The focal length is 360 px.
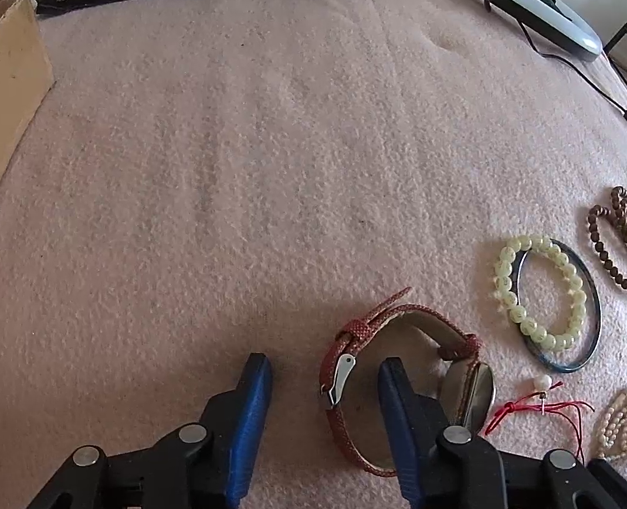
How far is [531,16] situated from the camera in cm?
24.9

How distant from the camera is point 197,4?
0.189m

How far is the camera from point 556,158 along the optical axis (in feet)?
0.640

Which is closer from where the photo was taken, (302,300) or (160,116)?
(302,300)

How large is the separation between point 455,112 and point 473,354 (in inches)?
5.51

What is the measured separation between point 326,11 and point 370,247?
177 millimetres

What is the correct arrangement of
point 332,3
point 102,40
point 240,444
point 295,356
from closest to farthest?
point 240,444
point 295,356
point 102,40
point 332,3

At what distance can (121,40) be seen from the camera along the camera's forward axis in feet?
0.544

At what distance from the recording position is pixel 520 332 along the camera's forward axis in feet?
0.460

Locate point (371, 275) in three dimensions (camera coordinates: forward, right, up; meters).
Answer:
(0.136, 0.022, -0.008)

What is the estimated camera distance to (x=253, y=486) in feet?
0.327

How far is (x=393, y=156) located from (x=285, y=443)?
0.428 feet

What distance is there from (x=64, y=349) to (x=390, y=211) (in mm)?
140

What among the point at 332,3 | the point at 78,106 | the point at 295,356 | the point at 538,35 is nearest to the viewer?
the point at 295,356

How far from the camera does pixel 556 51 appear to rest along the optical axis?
0.924 ft

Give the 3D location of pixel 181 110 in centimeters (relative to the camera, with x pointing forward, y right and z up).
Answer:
(15.0, -6.1, 6.7)

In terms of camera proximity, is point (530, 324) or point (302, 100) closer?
point (530, 324)

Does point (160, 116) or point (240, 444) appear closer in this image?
point (240, 444)

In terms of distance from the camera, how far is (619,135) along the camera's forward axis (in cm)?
24.6

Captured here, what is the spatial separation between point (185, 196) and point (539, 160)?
20.1cm

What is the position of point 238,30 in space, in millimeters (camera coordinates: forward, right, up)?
(182, -45, 134)

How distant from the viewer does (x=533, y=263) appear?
15.6cm

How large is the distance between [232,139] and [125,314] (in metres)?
0.085
